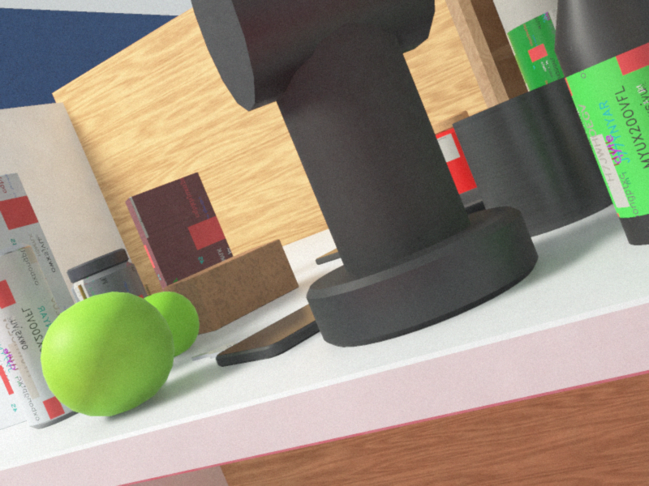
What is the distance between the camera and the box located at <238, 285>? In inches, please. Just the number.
30.1
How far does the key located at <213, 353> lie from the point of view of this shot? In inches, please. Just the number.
22.8
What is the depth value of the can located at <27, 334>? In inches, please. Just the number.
22.5
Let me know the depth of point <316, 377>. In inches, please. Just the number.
15.4
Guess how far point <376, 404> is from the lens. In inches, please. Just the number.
14.3
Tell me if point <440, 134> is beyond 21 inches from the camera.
yes
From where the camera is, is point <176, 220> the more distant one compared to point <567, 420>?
no
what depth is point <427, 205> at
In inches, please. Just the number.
16.5
